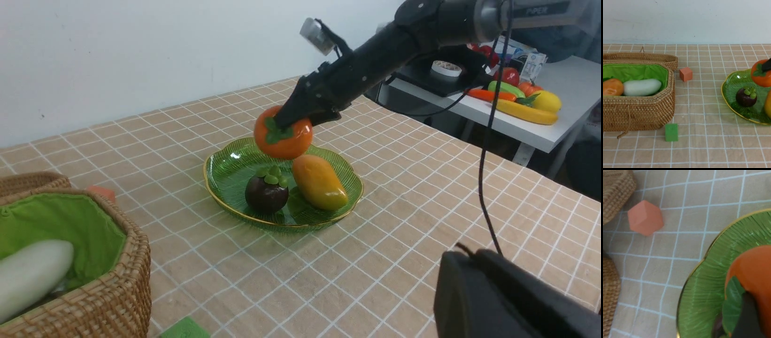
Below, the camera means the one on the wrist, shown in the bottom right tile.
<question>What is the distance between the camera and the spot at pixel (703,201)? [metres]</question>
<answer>0.320 metres.</answer>
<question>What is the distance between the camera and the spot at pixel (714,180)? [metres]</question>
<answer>0.317 metres.</answer>
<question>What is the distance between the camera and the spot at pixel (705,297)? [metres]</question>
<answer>0.251 metres.</answer>
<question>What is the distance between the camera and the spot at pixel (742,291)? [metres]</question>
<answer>0.111 metres.</answer>
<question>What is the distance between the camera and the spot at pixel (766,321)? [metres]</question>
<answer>0.092 metres.</answer>
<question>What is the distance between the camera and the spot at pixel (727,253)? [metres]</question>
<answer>0.241 metres.</answer>
